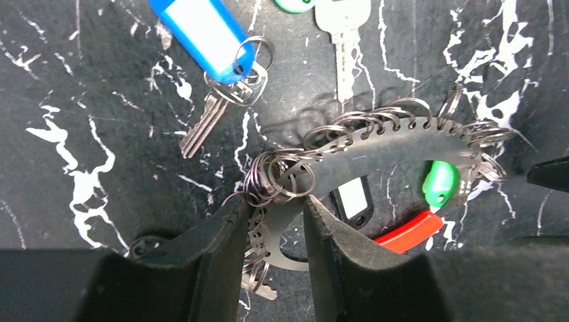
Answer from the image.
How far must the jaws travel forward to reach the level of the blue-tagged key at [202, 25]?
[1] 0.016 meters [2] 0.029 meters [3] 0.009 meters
[2]
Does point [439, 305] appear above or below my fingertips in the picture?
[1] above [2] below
[2]
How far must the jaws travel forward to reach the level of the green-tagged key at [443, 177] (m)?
0.017 meters
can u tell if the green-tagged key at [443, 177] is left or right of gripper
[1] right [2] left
[1]
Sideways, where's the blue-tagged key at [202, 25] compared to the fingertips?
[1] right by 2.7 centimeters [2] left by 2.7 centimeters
[2]
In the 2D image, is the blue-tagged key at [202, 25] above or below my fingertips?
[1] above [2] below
[1]
